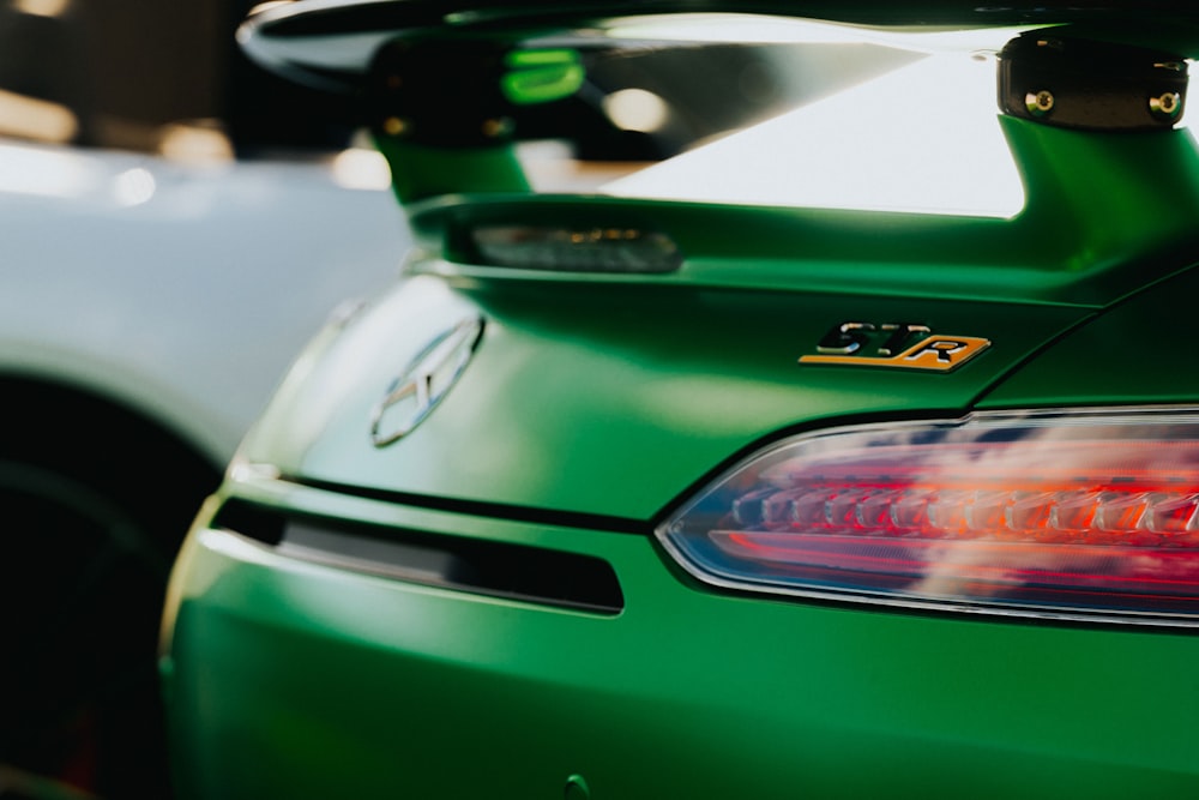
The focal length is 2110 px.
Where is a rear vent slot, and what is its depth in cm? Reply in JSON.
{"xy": [437, 559], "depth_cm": 184.7}
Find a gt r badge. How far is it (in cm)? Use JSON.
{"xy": [896, 347], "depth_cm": 168.3}
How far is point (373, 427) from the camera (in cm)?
197.3
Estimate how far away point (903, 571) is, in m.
1.65
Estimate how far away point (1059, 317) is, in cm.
165.4
